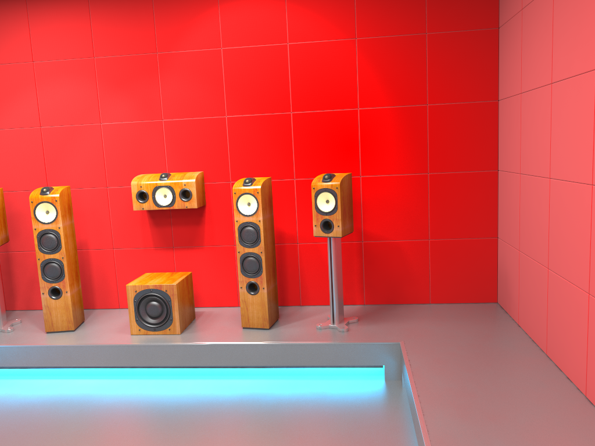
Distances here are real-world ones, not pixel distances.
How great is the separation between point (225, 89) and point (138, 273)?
5.34 ft

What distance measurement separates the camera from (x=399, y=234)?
391cm

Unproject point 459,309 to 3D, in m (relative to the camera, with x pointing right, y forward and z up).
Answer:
(1.19, 3.79, -0.64)

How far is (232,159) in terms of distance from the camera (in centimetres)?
396

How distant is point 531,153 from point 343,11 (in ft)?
5.47

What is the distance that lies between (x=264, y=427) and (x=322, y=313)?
121cm

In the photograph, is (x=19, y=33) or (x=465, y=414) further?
(x=19, y=33)

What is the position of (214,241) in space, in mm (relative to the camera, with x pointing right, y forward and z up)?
(-653, 4066, -144)

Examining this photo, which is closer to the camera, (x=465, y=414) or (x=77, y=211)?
(x=465, y=414)

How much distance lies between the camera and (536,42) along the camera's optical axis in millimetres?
2920

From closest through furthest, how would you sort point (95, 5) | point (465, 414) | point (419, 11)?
point (465, 414) < point (419, 11) < point (95, 5)

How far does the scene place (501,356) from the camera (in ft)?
9.64

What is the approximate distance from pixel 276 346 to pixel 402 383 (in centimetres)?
81

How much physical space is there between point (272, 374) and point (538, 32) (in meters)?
2.63

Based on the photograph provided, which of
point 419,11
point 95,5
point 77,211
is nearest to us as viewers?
point 419,11

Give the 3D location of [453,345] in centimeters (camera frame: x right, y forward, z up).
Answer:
(95, 312, -74)

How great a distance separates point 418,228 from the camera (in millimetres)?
3885

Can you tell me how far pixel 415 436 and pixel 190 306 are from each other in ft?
6.15

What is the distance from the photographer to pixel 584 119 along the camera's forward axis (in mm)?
2342

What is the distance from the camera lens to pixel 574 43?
242 cm

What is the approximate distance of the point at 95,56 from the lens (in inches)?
156

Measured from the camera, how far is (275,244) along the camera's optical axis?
13.2 ft
